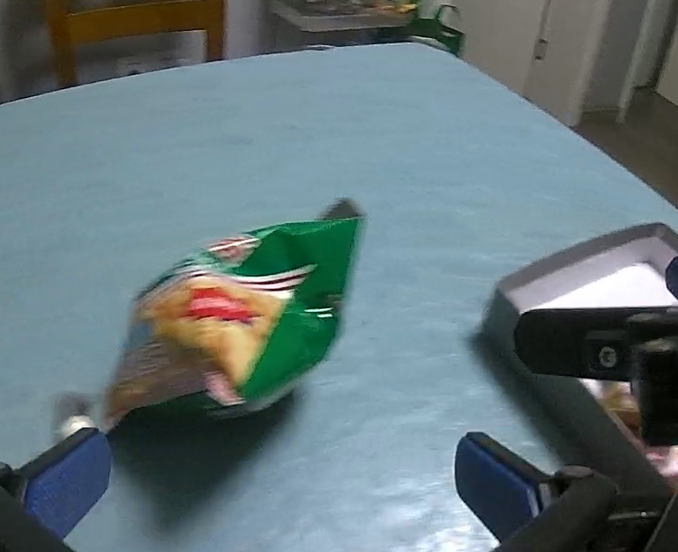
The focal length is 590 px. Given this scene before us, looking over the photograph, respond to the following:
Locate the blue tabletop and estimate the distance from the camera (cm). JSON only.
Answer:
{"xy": [188, 147], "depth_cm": 46.8}

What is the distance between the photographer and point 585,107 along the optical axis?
243.5cm

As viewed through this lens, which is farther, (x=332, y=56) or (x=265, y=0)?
(x=265, y=0)

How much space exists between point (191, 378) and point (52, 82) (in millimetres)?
1388

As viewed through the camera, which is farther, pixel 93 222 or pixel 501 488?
pixel 93 222

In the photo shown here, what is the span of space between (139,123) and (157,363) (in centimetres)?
33.3

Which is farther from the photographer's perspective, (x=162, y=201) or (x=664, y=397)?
(x=162, y=201)

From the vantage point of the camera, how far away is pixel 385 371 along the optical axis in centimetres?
31.5

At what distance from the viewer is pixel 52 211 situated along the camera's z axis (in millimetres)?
388

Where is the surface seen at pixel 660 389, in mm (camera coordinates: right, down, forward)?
(62, 21, 98)

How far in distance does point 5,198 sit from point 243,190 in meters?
0.188

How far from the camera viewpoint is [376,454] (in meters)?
0.275

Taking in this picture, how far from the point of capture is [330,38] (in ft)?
4.882

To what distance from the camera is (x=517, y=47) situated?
2.462m

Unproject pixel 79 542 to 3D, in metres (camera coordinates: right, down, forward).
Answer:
(-0.112, 0.118, 0.218)

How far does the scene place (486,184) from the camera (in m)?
0.473

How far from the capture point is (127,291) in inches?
13.24

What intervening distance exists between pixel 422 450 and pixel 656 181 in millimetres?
2311
